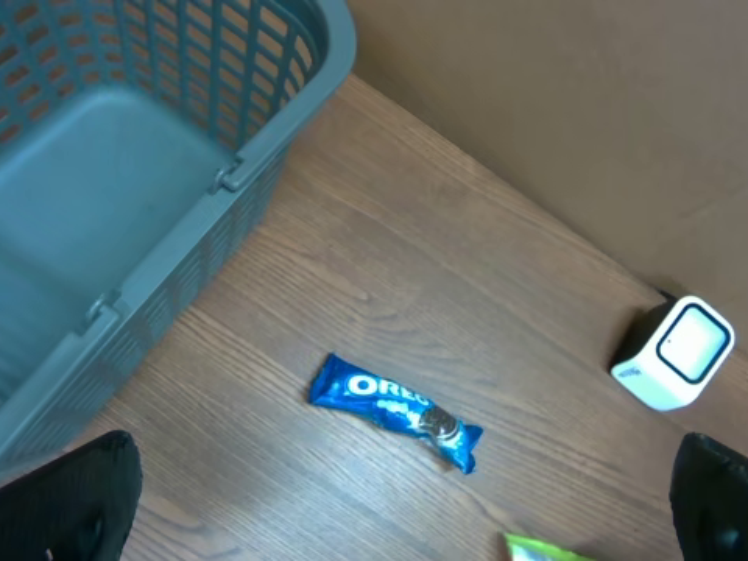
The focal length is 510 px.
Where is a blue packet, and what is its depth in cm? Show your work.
Location: (351, 390)
Edge pixels: (317, 376), (473, 447)
Apparent size = √((473 − 317)² + (447 − 376)²) = 171 px
Real size ≈ 17.9 cm
Distance from the camera = focal length × real size ÷ apparent size = 510 × 17.9 ÷ 171 = 53.4 cm
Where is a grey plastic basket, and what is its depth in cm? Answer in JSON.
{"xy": [83, 192], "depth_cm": 51.9}
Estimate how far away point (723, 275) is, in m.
0.64
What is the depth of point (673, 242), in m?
0.64
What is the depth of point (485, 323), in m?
0.62
